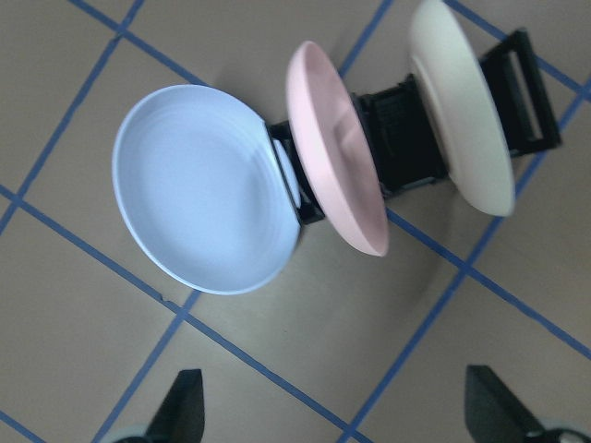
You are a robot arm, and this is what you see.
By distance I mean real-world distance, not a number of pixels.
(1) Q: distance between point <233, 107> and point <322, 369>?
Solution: From point <233, 107> to point <322, 369> it is 31.9 centimeters.
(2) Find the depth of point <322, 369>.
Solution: Measured from the camera, point <322, 369> is 51.5 centimeters away.
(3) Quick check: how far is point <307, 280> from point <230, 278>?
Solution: Point <307, 280> and point <230, 278> are 10.5 centimeters apart.
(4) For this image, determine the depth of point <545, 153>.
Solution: The distance from the camera to point <545, 153> is 49.3 centimeters.
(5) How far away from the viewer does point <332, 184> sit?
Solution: The scene depth at point <332, 184> is 30.7 centimeters.
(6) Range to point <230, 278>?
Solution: From the viewpoint of this photo, point <230, 278> is 44.5 centimeters away.
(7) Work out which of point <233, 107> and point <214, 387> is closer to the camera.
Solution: In the comparison between point <233, 107> and point <214, 387>, the closer to the camera is point <233, 107>.
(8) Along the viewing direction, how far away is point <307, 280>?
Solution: The range from the camera to point <307, 280> is 50.9 centimeters.
